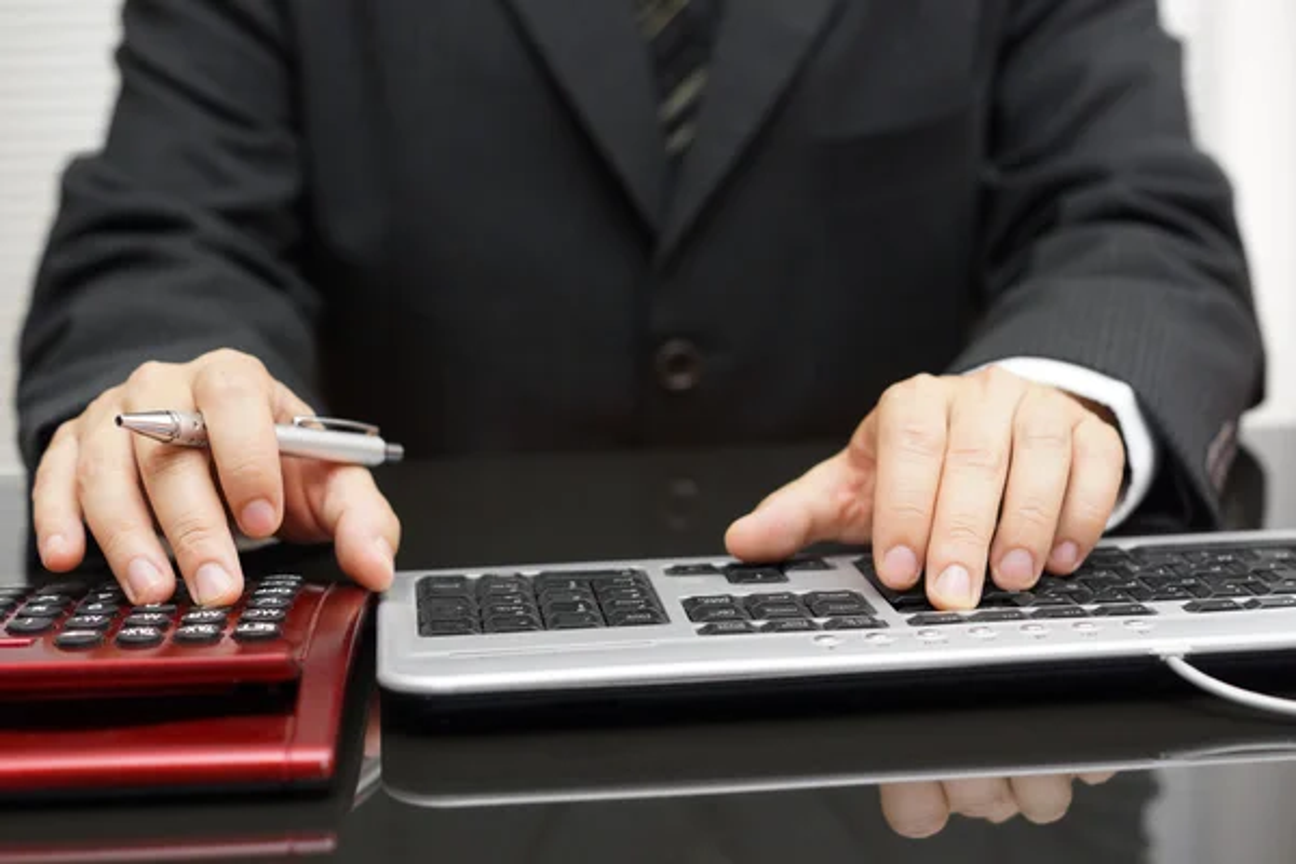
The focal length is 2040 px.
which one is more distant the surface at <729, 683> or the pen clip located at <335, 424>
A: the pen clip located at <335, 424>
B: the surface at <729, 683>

A

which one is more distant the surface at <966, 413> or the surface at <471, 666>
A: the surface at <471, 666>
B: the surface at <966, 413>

B

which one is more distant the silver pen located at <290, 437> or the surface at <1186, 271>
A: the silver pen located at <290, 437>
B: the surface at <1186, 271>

B

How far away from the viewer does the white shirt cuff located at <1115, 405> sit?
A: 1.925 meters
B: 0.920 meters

B

